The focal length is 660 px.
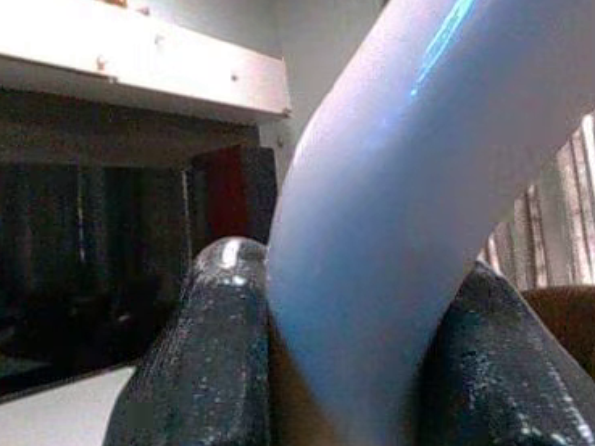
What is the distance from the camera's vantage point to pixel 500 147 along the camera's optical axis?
64mm

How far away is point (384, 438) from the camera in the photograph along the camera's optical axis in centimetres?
7.5

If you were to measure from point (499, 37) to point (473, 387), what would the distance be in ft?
0.112

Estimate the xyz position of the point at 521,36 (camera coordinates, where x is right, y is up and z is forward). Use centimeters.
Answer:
(2.1, 1.7, 6.0)

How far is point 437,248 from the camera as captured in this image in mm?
66

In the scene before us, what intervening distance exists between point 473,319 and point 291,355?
0.80 inches

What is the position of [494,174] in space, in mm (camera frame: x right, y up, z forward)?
(20, 5, 65)

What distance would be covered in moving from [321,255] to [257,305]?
1.0 centimetres

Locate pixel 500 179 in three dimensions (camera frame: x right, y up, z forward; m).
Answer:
(0.020, 0.004, 0.066)

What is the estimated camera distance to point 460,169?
2.53 inches

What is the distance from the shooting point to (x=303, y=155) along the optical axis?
0.069 meters

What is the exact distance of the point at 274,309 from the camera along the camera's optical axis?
0.235ft

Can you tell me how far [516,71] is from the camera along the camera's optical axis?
61 millimetres

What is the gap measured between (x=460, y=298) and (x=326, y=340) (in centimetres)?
1.6

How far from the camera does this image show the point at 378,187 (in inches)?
2.54

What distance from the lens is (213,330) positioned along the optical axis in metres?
0.068
